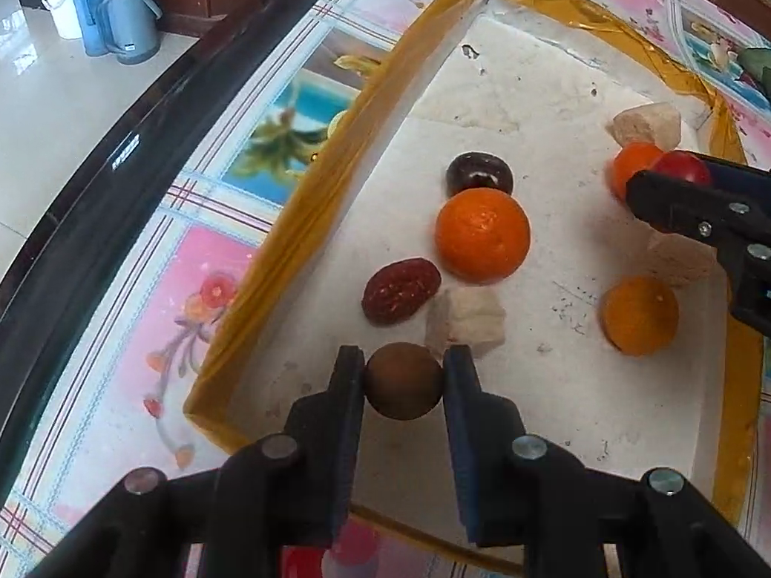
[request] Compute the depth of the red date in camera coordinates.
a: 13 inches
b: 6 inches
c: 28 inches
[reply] b: 6 inches
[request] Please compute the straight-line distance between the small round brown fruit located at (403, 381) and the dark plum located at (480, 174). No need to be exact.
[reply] 4 inches.
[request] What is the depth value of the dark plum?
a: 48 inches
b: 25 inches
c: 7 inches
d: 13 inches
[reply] c: 7 inches
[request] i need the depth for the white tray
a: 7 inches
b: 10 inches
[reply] b: 10 inches
